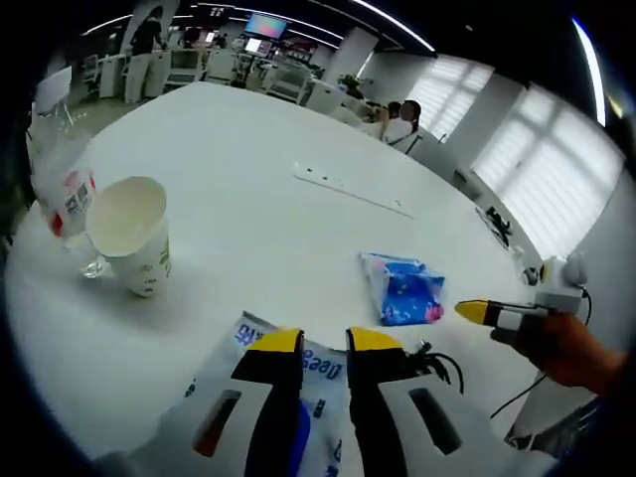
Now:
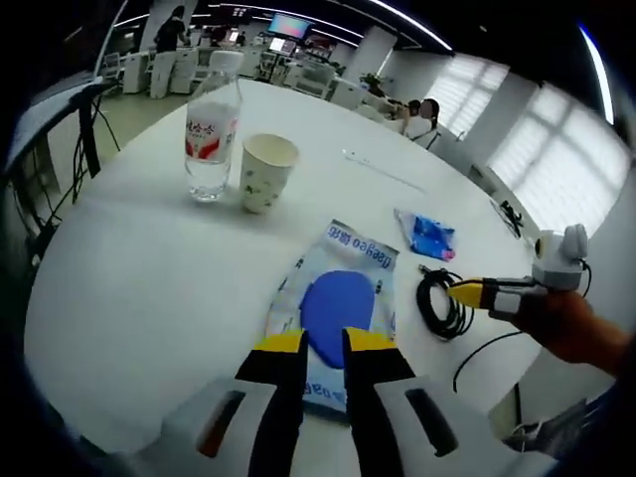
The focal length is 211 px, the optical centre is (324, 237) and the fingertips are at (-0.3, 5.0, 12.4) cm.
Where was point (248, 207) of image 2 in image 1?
[133, 289]
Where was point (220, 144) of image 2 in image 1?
[62, 219]
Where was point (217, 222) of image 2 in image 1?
[98, 311]
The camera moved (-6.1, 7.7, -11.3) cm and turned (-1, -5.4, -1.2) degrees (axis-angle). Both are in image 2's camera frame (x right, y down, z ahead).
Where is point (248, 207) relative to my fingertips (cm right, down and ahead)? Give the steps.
Match in image 1: (133, 289)
Lens distortion: too large to triangulate
Depth by eye ≈ 24.6 cm
Right of the camera ≈ -9.4 cm
Down from the camera ≈ -3.7 cm
Offset = (right, down, depth) − fingertips = (-9.4, -3.7, 24.6) − (-0.3, 5.0, 12.4) = (-9.1, -8.7, 12.2) cm
Would the fingertips close on that exact spot? no
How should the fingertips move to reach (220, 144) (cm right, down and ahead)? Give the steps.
Match in image 1: (62, 219)
Lens distortion: too large to triangulate
Depth by eye ≈ 17.9 cm
Right of the camera ≈ -10.6 cm
Down from the camera ≈ -9.4 cm
Offset = (right, down, depth) − fingertips = (-10.6, -9.4, 17.9) − (-0.3, 5.0, 12.4) = (-10.3, -14.4, 5.5) cm
Would the fingertips close on that exact spot? no
